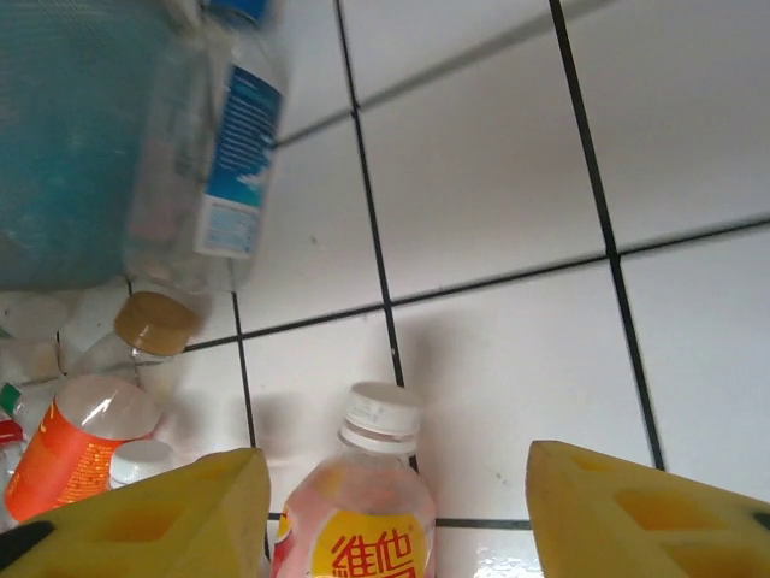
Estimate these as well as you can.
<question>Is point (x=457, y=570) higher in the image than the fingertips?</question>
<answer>No.</answer>
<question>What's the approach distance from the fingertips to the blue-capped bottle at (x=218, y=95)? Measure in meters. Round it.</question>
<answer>0.17 meters.</answer>
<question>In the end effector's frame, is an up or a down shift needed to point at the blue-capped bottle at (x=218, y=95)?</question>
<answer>Up.</answer>
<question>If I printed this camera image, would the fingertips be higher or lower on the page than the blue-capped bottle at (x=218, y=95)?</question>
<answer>Lower.</answer>
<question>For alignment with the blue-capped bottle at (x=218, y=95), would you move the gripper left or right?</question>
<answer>Left.</answer>
